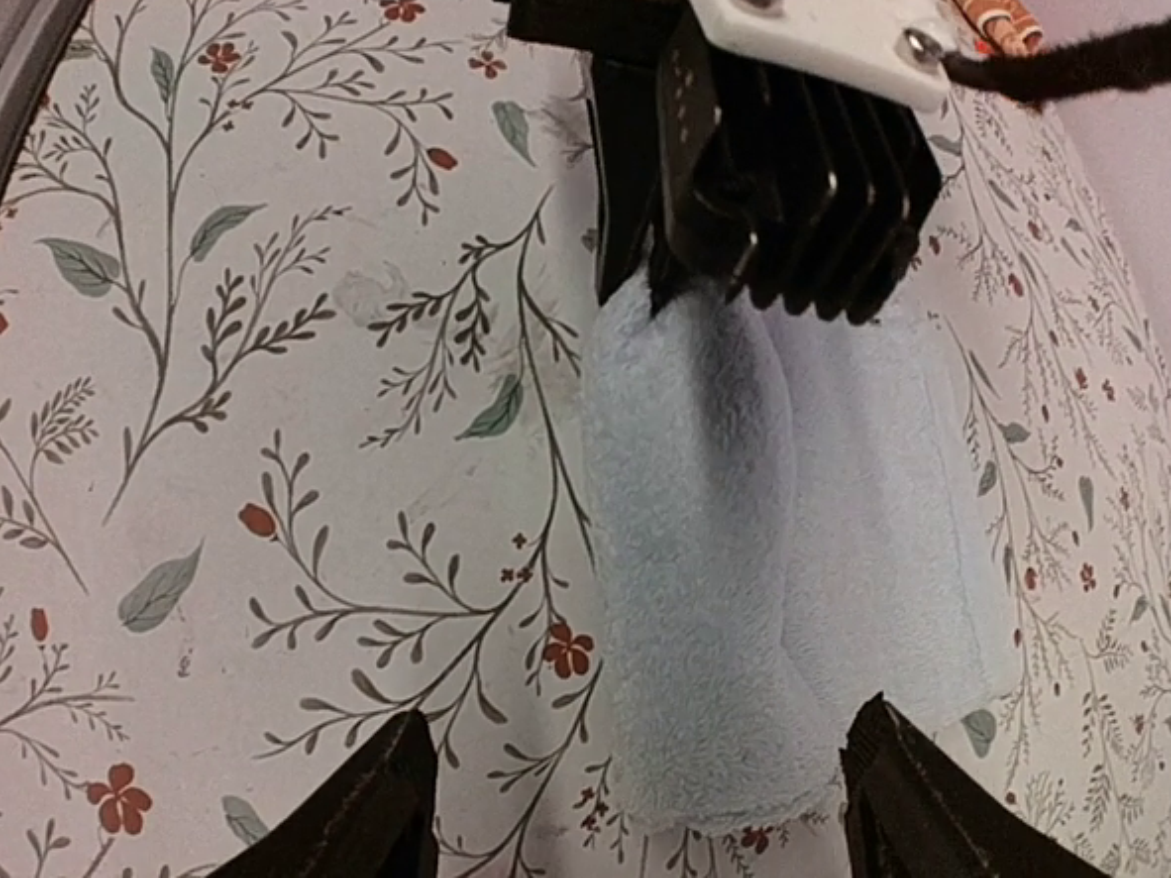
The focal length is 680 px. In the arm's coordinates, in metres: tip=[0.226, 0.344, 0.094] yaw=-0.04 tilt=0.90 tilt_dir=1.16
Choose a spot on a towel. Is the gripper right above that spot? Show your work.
Towel: at (763, 510)
Going straight down, the gripper lands at: (508, 705)
Offset right in the image ~ 0.054 m
Offset up in the image ~ 0.050 m
Image right, in the arm's axes = (cos(yaw), sin(yaw)) = (cos(-0.04), sin(-0.04)) = (0.999, -0.040)
Image up, in the arm's axes = (-sin(yaw), cos(yaw)) = (0.040, 0.999)
Move = offset right * image right + offset up * image up = 0.054 * (0.999, -0.040) + 0.050 * (0.040, 0.999) = (0.056, 0.048) m
New position = tip + move = (0.226, 0.344) + (0.056, 0.048) = (0.282, 0.392) m
Length of the move = sqrt(0.056**2 + 0.048**2) = 0.074 m
Lined up (within 0.02 m)? 0.074 >= 0.02, so no
